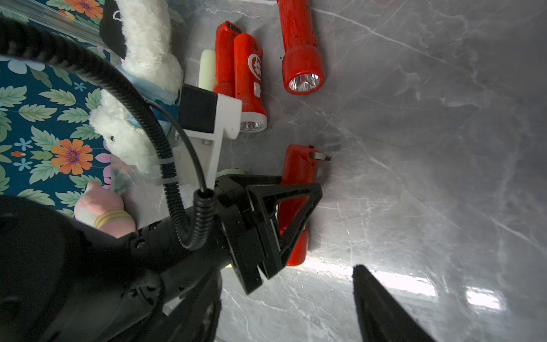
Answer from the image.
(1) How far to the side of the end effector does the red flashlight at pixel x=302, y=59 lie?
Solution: 1.9 centimeters to the right
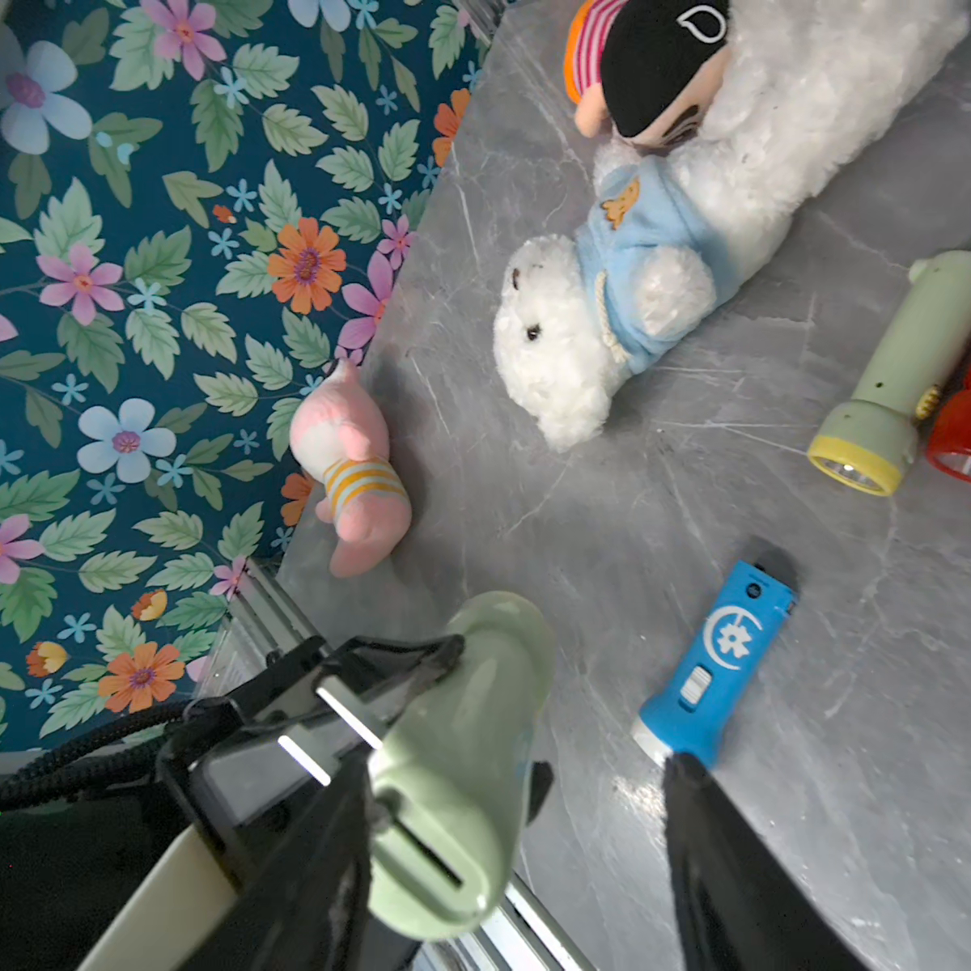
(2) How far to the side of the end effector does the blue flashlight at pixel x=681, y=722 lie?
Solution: 9.5 centimeters to the right
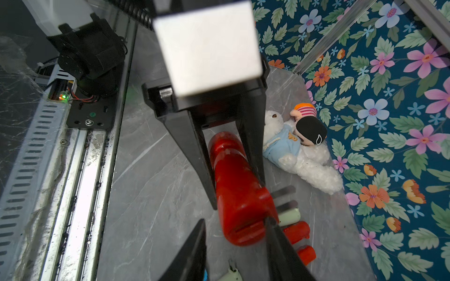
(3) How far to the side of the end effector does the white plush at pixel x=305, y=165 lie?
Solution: 19.1 centimeters to the right
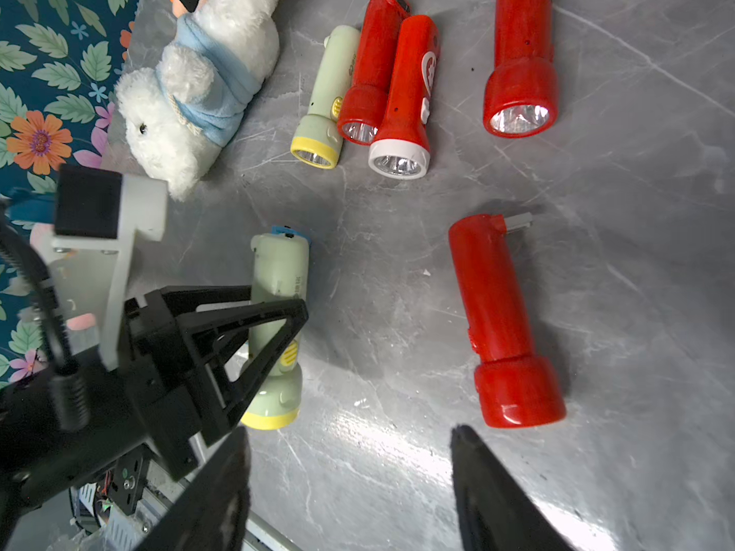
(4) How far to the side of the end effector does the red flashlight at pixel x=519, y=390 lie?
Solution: 9.8 centimeters to the right
